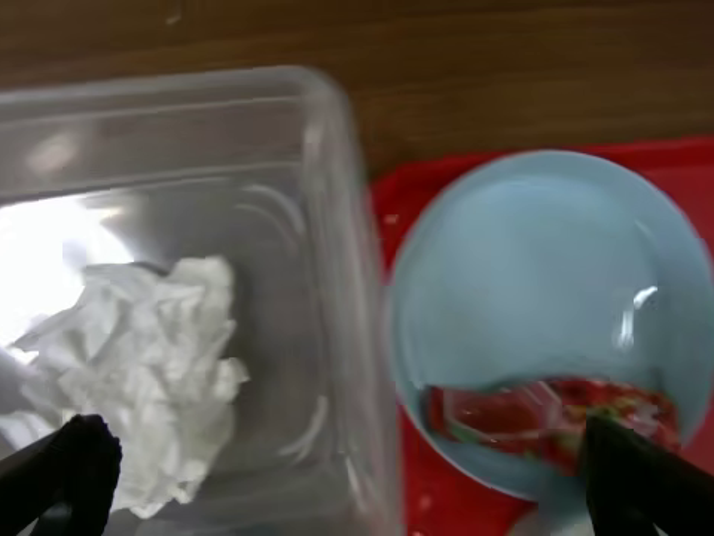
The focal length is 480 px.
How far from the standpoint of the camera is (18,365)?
0.246 m

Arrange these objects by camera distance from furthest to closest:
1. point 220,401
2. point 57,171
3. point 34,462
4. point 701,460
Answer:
point 701,460 > point 57,171 > point 220,401 > point 34,462

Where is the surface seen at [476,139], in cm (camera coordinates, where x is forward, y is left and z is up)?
(27.8, -6.8, 7.4)

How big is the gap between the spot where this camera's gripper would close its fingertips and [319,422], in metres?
0.170

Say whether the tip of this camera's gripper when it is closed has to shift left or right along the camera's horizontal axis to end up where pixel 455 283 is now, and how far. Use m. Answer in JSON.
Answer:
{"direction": "right", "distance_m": 0.057}

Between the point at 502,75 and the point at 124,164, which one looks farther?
the point at 502,75

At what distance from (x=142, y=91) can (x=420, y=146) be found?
15.6 cm

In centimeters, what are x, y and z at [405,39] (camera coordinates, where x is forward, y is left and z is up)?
(27.7, -2.8, 13.1)

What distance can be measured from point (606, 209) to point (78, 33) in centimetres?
31.0

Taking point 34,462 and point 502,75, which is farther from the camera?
point 502,75

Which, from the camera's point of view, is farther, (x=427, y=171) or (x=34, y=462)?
(x=427, y=171)

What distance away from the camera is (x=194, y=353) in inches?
8.73

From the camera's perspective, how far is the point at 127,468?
0.204 metres

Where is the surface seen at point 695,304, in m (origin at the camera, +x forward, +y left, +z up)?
(0.274, -0.192, -0.021)

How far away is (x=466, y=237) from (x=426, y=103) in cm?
8.0

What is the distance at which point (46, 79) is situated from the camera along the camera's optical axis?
258 millimetres

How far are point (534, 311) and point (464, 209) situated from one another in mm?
70

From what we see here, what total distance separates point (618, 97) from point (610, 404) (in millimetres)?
177

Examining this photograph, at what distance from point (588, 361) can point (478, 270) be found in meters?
0.081

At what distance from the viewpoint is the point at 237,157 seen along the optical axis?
249mm

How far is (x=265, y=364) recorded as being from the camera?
0.256 meters

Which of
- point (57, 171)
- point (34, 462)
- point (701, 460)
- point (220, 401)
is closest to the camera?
point (34, 462)

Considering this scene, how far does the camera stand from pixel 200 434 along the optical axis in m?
0.214

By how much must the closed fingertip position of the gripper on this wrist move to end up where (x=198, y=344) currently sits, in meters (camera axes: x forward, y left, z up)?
(0.129, 0.072, -0.002)

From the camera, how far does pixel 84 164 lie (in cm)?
24.3

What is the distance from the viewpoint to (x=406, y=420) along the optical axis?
262 mm

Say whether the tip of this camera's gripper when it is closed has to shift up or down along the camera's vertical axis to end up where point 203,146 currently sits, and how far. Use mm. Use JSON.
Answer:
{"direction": "up", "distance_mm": 94}
